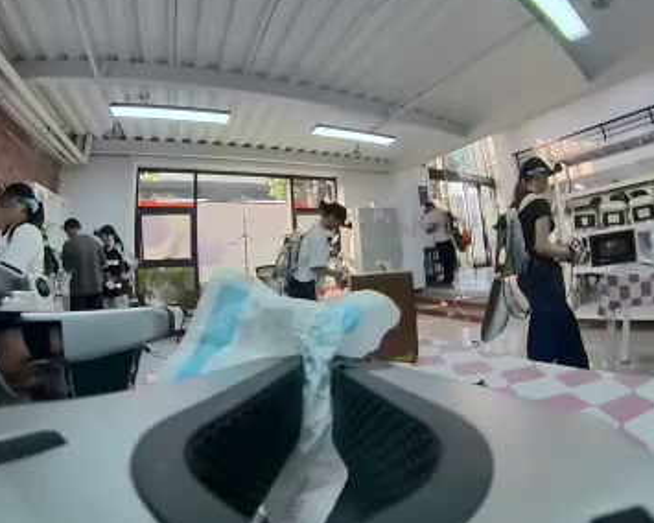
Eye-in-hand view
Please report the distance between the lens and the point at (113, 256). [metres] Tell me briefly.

The range from the camera to the point at (113, 256) is 2.691 metres.

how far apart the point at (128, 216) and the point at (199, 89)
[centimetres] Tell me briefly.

Measured in 3D, the distance from the point at (128, 216) to the point at (199, 89) is 246.1 centimetres.

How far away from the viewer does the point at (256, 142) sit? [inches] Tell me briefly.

Along the camera's viewing axis, the point at (256, 142) is 159.0 inches out.

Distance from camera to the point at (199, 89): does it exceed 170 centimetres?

Yes

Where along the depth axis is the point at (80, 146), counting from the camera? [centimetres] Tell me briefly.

The depth of the point at (80, 146) is 293.9 centimetres.

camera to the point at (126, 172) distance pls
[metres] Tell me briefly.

From the lens, the point at (126, 172) is about 3.496 metres away.

